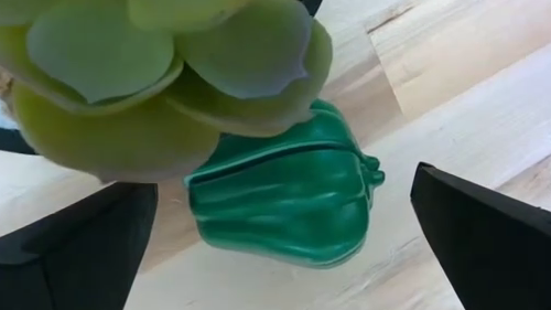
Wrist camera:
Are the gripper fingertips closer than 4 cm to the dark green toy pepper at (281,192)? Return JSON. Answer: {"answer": true}
